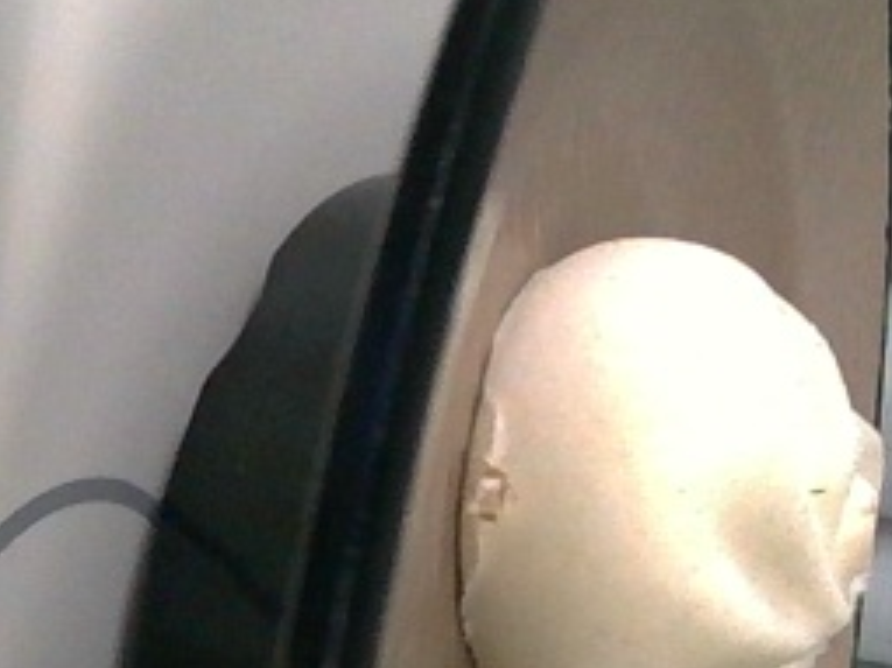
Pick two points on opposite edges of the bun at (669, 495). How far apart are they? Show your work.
Physical size ~ 4.4 cm
Endpoints: (463, 472), (877, 520)
Size in pixels = sqrt((877 - 463)**2 + (520 - 472)**2) = 417 px
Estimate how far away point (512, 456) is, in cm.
13.8
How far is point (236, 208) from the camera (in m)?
0.15
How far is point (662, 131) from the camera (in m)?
0.17
